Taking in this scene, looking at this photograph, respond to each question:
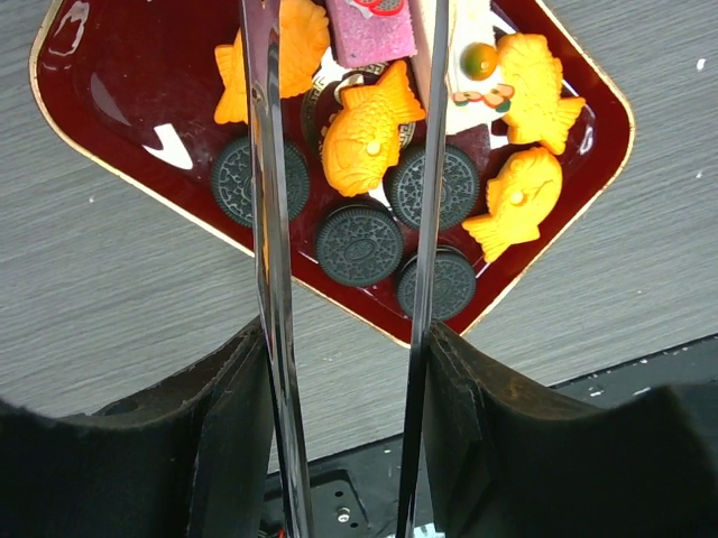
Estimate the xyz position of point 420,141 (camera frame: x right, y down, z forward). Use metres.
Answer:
(0.029, -0.064, 0.216)

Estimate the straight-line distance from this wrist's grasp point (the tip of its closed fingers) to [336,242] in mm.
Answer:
82

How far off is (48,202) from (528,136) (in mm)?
234

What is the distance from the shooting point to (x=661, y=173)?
9.83 inches

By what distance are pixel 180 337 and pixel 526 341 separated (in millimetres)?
218

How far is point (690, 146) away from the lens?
24.5 centimetres

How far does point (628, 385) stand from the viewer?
0.323 meters

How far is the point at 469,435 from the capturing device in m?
0.080

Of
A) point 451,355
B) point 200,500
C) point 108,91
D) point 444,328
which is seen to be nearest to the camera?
point 200,500

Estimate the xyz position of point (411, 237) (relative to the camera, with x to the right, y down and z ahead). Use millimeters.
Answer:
(28, -19, 239)

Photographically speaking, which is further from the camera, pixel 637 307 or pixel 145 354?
pixel 637 307

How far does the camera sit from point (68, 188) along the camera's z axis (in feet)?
0.687

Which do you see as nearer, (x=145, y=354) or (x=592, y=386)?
(x=145, y=354)

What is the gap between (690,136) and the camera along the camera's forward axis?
0.793 ft

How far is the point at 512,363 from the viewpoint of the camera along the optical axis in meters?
0.299

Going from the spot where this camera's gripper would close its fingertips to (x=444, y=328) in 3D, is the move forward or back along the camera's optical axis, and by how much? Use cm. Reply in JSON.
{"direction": "back", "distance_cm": 2.5}

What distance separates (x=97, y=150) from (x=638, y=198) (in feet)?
0.932

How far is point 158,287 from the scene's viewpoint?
0.783 feet

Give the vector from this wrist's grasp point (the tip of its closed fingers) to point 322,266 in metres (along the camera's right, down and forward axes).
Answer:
(-0.016, -0.021, 0.079)

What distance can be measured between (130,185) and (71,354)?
11.0 cm

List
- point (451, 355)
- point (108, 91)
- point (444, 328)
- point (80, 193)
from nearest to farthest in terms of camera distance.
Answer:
point (451, 355) < point (444, 328) < point (108, 91) < point (80, 193)

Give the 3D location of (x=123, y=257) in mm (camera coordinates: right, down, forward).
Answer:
(-123, -7, 228)

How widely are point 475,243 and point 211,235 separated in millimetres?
144

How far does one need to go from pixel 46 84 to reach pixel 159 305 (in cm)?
11.8

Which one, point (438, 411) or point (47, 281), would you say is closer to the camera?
point (438, 411)

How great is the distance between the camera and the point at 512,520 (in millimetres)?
66

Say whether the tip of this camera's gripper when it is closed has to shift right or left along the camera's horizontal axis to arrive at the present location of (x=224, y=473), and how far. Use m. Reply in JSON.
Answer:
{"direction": "left", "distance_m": 0.021}
